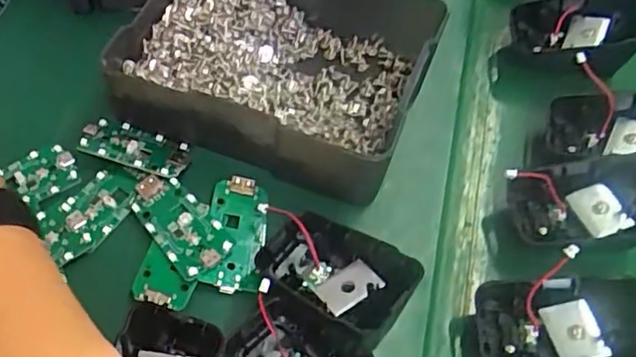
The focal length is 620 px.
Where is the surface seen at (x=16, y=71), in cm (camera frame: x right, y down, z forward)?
(-23.2, -8.4, 45.4)

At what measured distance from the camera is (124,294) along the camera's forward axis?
0.297 metres

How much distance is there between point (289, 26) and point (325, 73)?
1.48 inches

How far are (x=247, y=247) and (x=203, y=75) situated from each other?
99 millimetres

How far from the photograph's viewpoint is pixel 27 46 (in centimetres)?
43.7

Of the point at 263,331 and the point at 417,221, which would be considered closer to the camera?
the point at 263,331

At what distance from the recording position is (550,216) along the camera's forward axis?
34.6 cm

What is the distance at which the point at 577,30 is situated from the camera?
42.7 centimetres

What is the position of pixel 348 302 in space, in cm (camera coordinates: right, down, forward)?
(1.3, 5.6, 28.6)

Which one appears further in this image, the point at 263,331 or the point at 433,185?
the point at 433,185

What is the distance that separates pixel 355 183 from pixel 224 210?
0.068 m

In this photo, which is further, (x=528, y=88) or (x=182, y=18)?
(x=528, y=88)

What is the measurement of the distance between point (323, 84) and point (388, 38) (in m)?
0.049

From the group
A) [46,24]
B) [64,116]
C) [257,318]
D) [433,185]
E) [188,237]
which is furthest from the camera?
[64,116]

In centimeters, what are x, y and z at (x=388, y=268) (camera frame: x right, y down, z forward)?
(3.1, 4.1, 29.1)

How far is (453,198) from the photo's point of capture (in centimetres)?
35.6

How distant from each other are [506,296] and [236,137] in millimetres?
154

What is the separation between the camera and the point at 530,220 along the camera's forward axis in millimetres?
344

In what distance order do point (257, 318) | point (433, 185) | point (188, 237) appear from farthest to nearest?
point (433, 185) → point (188, 237) → point (257, 318)

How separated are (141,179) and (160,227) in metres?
0.033

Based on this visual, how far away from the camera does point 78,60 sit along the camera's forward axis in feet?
1.415

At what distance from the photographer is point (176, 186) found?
1.072 ft

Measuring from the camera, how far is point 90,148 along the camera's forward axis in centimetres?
33.3
